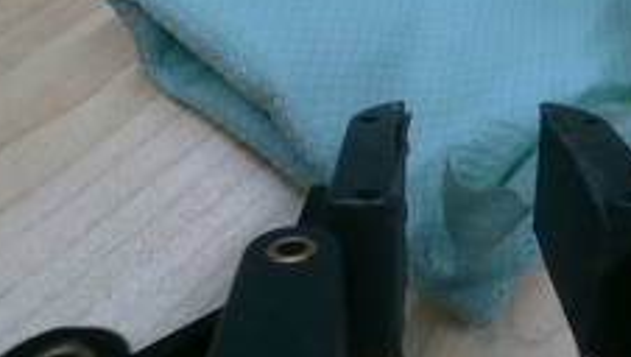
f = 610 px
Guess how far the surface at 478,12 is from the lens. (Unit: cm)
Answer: approx. 15.5 cm
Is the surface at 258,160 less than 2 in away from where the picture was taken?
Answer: no
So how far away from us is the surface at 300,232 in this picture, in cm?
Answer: approx. 7.4 cm
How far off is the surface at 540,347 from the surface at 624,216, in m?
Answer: approx. 0.065 m
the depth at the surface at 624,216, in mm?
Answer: approx. 67 mm
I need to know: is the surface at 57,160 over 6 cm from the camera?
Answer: yes
